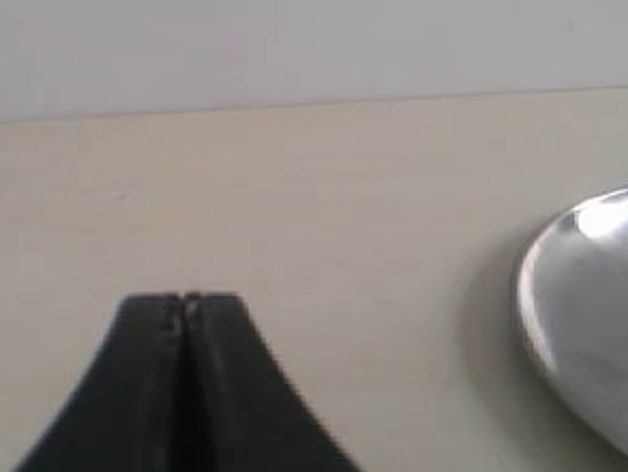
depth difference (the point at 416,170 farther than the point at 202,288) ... 104 mm
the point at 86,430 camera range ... 87 mm
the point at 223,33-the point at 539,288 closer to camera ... The point at 539,288
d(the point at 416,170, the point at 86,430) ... 548 mm
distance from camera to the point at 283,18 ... 672 mm
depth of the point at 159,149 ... 655 mm
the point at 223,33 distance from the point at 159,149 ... 88 mm
